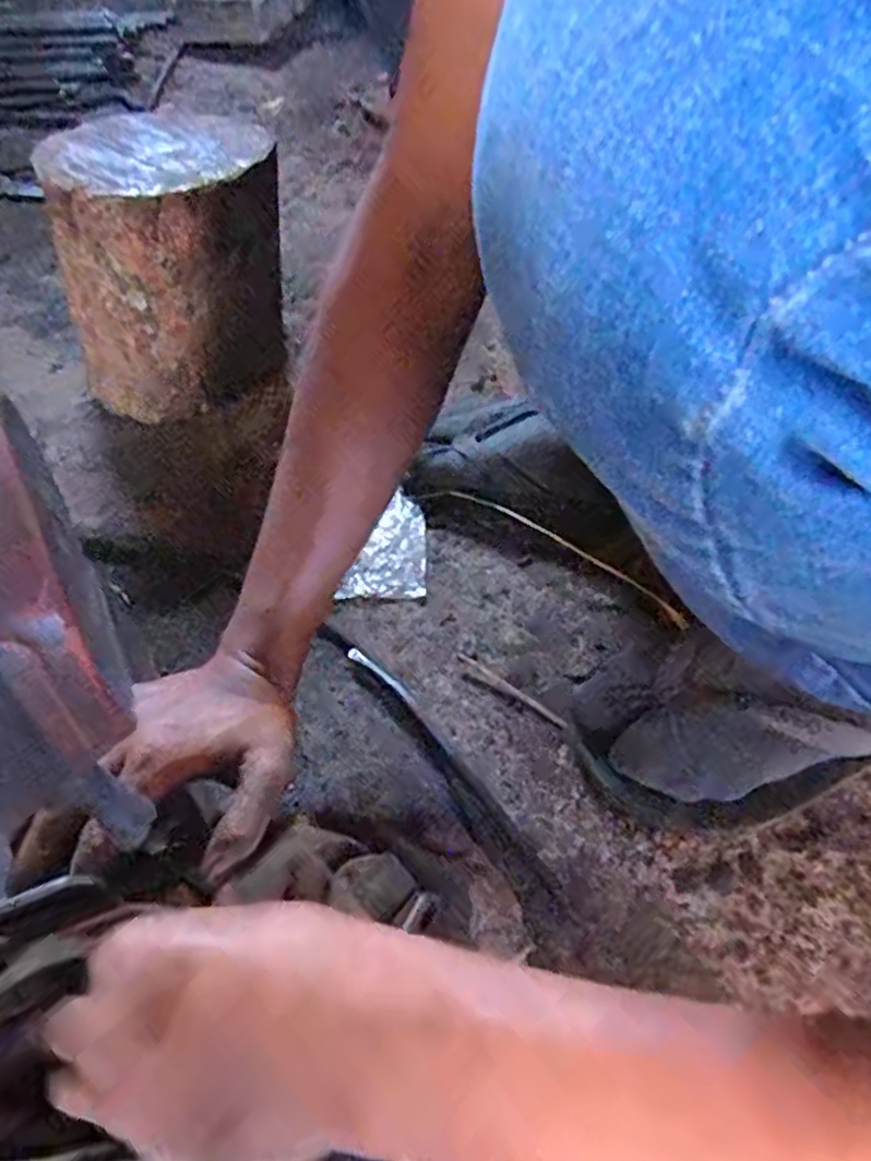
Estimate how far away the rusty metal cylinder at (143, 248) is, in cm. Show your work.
Opposite edges: (159, 111), (159, 423)
Real size ≈ 28.1 cm
Apparent size = 423 - 111 = 312 px
Focal length ≈ 710 px
Distance = focal length × real size / apparent size = 710 × 28.1 / 312 = 63.9 cm
